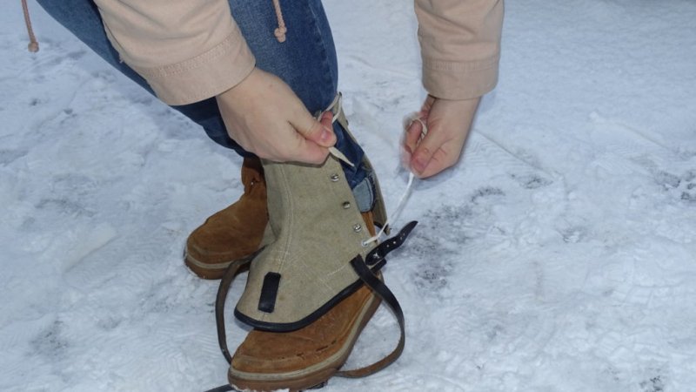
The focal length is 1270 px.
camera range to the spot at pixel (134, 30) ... 118.7 cm
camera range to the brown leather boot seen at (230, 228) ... 157.2 cm
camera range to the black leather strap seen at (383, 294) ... 143.8 cm
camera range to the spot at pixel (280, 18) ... 130.9 cm
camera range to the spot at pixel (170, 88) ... 122.1 cm
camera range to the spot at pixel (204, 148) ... 179.4 cm
